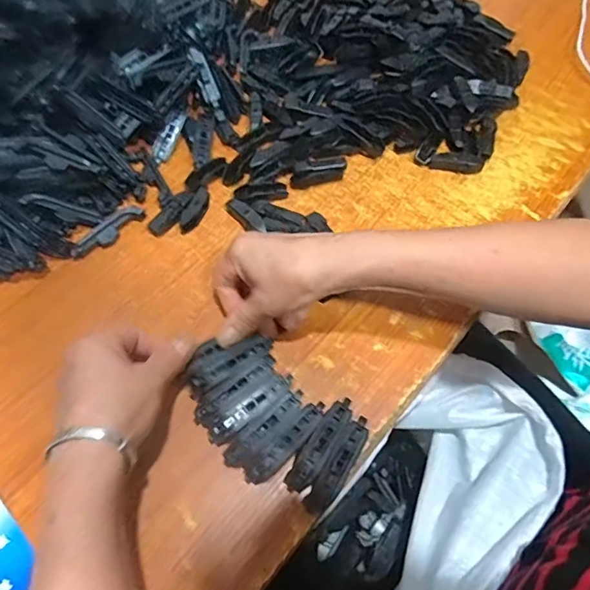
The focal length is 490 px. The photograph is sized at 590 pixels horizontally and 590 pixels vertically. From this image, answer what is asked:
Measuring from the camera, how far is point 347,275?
1.111 feet

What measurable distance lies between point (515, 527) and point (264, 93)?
47.4 cm

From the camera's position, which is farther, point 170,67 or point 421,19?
point 421,19

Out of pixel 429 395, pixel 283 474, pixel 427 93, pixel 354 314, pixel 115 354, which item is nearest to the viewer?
pixel 115 354

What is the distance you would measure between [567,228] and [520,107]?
0.300 m

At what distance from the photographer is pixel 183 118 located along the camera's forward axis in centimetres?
50.8

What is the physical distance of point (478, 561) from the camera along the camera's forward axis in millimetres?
362

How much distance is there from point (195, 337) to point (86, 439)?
5.96 inches

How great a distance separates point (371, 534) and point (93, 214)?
16.22 inches

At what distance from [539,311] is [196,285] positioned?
0.277 meters

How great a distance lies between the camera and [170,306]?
0.429 m

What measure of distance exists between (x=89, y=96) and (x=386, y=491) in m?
0.493

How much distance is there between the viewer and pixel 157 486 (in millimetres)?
361

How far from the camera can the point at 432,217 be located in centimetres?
47.9

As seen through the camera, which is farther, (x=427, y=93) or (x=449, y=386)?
(x=427, y=93)

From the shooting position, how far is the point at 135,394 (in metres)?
0.312

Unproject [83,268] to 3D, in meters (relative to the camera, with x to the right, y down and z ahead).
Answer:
(-0.194, -0.024, 0.448)

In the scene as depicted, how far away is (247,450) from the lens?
362mm

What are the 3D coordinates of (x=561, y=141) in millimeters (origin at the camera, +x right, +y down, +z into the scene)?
(289, -166, 528)

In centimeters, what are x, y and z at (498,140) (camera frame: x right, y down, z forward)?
(21.9, -16.7, 52.5)

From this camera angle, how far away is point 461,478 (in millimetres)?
439

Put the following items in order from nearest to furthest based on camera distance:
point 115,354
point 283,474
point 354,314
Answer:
point 115,354 → point 283,474 → point 354,314
